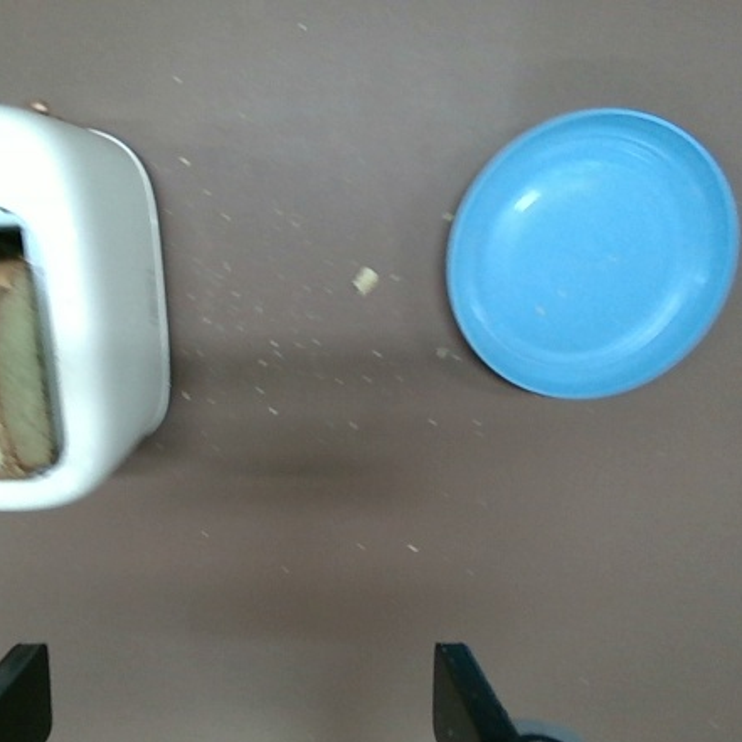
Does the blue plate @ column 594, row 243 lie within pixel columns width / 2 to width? yes
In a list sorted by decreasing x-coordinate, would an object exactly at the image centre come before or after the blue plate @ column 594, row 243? after
